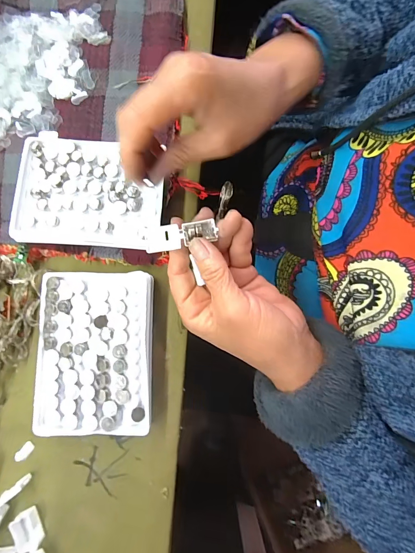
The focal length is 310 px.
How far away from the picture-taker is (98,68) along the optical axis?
0.27 meters

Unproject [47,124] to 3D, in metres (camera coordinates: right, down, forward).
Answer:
(-0.157, -0.149, 0.270)

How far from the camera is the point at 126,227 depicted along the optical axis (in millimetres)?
258

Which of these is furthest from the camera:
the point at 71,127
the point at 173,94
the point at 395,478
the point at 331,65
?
the point at 71,127

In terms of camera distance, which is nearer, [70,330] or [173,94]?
[173,94]

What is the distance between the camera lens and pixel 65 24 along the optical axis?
269mm

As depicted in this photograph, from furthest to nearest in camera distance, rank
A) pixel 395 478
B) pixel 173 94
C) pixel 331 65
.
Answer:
1. pixel 395 478
2. pixel 331 65
3. pixel 173 94

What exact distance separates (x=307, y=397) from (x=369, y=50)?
26.6 cm

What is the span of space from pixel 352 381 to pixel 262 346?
0.216 ft

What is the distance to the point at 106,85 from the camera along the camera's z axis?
27.4 cm

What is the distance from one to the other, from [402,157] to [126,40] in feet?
0.89

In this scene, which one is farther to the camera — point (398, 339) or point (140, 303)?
point (140, 303)

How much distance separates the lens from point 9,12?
0.26 meters

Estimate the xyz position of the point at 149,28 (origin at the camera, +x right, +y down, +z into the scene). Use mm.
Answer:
(-59, -254, 277)

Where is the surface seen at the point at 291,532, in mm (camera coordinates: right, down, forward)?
(215, 671, 955)

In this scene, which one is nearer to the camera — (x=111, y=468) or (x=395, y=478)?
(x=395, y=478)

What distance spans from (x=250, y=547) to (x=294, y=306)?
57.6 cm

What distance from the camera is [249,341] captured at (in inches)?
8.80

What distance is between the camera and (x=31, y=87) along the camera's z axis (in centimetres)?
26.5

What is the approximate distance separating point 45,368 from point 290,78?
0.29 m

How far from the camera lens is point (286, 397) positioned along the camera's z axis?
236 mm

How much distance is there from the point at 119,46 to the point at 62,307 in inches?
10.19

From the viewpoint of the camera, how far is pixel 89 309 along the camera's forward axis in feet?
0.86
